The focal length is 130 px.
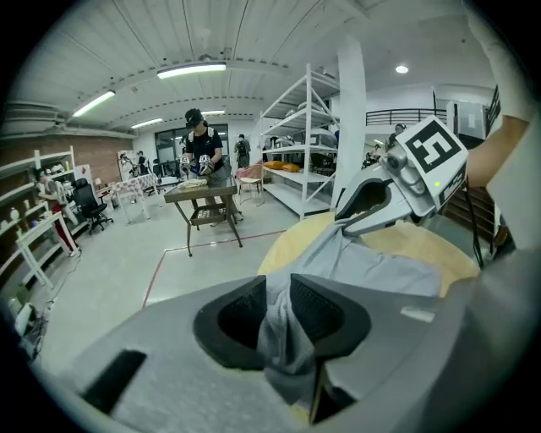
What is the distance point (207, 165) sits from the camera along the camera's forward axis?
108.1 centimetres

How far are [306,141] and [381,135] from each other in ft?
24.069

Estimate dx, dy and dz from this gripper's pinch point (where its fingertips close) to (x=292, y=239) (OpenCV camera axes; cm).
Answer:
(2.5, -0.1, 13.8)

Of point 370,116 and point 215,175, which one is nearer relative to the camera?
point 215,175

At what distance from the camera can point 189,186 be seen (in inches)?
40.73

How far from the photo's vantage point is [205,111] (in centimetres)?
322.7

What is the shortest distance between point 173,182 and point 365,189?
21.148 feet

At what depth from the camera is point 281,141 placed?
2348 millimetres

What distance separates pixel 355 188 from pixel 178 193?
3.823 ft

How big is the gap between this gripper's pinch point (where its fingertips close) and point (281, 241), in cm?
14.4

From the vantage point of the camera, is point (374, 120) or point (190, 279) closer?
point (190, 279)

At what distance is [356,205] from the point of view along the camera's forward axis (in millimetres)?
183

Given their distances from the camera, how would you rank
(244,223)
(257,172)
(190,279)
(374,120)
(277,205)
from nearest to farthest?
(190,279) → (244,223) → (277,205) → (257,172) → (374,120)

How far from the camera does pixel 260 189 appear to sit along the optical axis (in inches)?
138.75

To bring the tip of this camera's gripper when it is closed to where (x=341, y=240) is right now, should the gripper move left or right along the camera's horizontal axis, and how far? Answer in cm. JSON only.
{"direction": "right", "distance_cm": 9.1}

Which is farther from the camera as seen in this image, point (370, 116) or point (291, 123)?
point (370, 116)

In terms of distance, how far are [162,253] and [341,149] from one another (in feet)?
8.034

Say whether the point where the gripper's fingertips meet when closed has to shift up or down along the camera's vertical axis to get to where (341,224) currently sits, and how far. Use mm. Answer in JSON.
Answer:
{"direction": "up", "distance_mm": 37}

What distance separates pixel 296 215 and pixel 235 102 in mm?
4261

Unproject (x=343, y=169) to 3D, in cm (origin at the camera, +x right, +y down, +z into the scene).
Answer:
(84.4, -54.5, 143.1)

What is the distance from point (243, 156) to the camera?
3.856 m

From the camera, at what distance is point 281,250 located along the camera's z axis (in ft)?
0.742

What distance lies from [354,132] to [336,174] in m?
0.576

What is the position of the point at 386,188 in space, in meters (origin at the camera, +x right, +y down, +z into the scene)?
(0.151, -0.034, 0.140)

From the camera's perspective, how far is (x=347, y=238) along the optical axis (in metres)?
0.175

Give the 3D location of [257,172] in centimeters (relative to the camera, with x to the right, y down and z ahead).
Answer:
(-42.4, -95.6, 291.5)

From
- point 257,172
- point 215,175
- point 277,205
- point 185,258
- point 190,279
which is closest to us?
point 190,279
